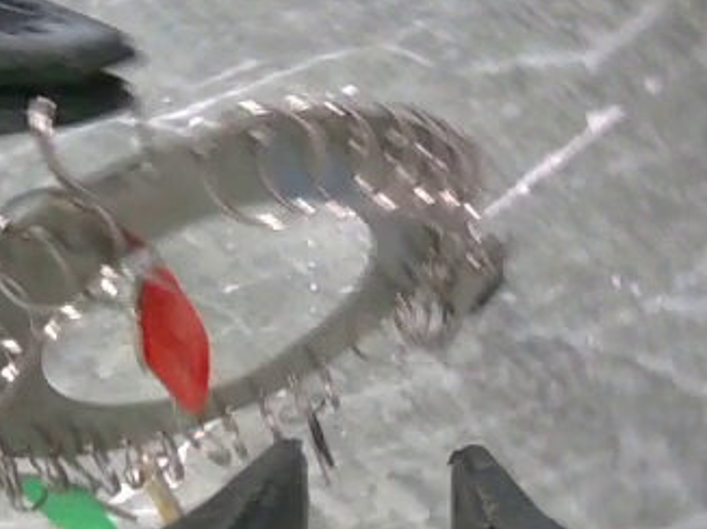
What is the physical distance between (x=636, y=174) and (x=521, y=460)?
166mm

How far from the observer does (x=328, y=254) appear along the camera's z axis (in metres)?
0.44

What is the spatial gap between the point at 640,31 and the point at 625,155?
7.8 centimetres

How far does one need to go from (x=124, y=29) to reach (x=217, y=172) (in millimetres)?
358

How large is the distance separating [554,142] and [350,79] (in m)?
0.11

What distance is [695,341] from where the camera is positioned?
415 mm

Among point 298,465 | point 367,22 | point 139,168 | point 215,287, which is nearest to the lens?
point 298,465

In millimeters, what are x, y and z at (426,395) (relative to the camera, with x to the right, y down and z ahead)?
(35, 63, 408)

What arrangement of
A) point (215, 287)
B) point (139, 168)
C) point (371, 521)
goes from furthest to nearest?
point (215, 287) → point (371, 521) → point (139, 168)

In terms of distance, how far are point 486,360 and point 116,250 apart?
27.9cm

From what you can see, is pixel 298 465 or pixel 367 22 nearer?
pixel 298 465

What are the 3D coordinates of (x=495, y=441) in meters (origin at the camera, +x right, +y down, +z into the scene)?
(0.068, 0.084, 0.399)

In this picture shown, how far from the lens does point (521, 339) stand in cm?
41.7

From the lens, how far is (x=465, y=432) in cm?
40.1

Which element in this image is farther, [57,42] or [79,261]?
[79,261]

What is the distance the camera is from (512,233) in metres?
0.44

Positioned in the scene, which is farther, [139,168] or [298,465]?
[139,168]

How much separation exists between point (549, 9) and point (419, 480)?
272 mm

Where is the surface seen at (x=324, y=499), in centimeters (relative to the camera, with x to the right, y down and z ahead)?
(-1.4, 11.0, 39.1)

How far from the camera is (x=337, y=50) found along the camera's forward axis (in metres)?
0.48

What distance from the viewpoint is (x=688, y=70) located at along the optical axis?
18.55 inches

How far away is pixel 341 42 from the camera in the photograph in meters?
0.48

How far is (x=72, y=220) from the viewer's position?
15.7 cm
